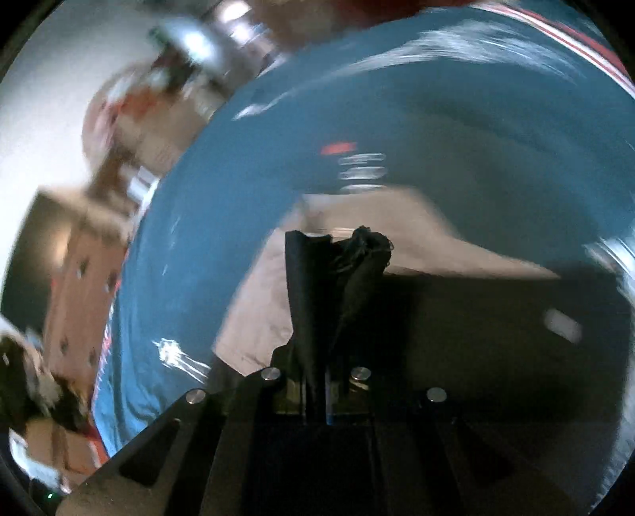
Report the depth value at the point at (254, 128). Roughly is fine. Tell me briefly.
Looks like 46 cm.

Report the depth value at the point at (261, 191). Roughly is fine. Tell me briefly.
Looks like 33 cm.

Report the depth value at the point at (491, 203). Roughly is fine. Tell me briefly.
Looks like 16 cm.

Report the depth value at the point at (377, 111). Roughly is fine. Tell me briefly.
Looks like 28 cm.

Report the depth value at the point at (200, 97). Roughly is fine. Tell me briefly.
Looks like 133 cm.

